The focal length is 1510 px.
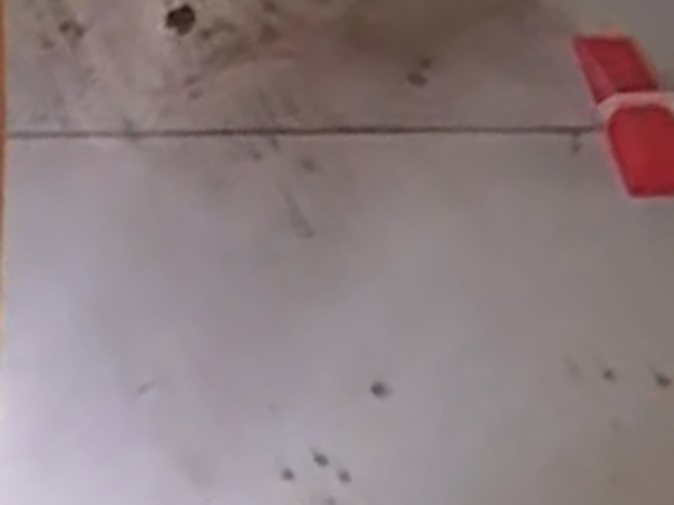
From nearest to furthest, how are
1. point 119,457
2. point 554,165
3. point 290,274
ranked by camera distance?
point 119,457 → point 290,274 → point 554,165

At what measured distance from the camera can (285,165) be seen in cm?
50.1

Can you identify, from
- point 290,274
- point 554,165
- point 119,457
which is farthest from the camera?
point 554,165

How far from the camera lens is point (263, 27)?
539mm

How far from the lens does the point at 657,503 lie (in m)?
0.438

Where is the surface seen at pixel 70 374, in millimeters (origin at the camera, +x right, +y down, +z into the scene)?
(-76, 35, 428)

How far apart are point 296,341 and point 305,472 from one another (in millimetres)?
46

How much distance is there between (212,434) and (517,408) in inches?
3.54

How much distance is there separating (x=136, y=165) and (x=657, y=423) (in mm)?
178

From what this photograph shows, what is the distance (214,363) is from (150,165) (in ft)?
0.264

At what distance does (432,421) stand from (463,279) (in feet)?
0.195

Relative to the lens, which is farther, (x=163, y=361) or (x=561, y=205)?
(x=561, y=205)

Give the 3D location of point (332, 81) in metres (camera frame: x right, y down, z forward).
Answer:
(-0.002, -0.058, 0.526)

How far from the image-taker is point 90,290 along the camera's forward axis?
17.67 inches

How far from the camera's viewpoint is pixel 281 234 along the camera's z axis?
0.484m

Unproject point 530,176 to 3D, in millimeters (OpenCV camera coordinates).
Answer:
(62, -24, 517)

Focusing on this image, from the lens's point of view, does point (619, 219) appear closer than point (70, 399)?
No

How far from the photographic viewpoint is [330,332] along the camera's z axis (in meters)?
0.459

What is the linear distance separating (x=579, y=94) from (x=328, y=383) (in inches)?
5.89

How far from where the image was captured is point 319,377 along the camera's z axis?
45.0 centimetres

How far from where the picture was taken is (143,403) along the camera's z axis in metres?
0.432

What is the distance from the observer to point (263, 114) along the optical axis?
0.512 meters

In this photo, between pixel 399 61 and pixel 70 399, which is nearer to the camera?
pixel 70 399
